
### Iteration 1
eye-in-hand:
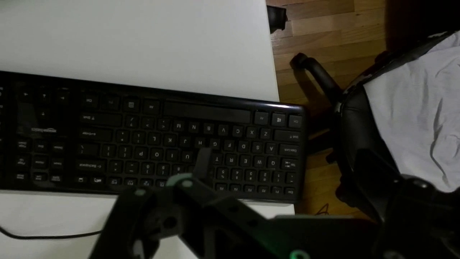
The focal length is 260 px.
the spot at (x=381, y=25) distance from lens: 1149 millimetres
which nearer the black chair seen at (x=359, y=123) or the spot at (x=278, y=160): The spot at (x=278, y=160)
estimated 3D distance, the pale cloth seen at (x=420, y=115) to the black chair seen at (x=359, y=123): 164 millimetres

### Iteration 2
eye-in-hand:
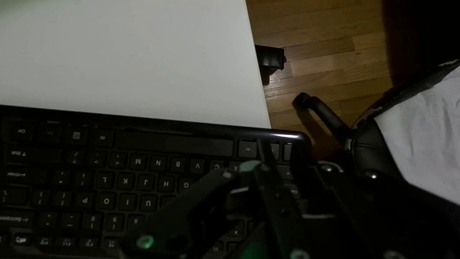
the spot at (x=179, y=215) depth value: 93 millimetres
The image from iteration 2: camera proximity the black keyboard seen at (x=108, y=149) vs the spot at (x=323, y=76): The black keyboard seen at (x=108, y=149)
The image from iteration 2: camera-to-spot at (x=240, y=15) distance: 294 millimetres
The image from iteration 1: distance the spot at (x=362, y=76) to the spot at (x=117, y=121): 640 millimetres
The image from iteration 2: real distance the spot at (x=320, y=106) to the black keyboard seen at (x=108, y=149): 856 millimetres
